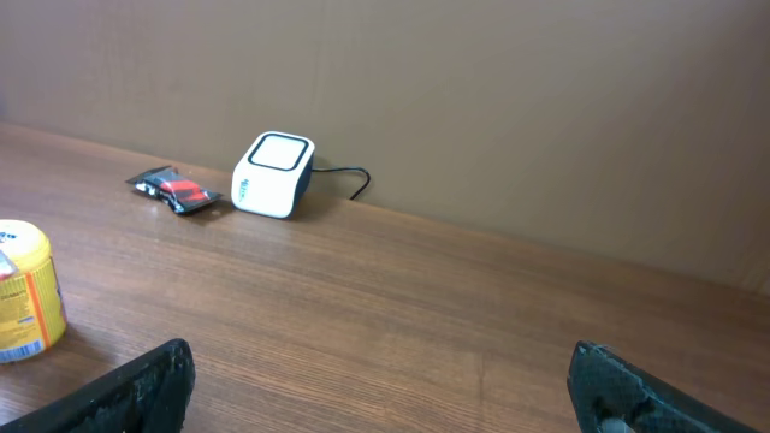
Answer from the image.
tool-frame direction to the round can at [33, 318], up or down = down
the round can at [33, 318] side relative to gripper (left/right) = left
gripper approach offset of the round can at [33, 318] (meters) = 0.15
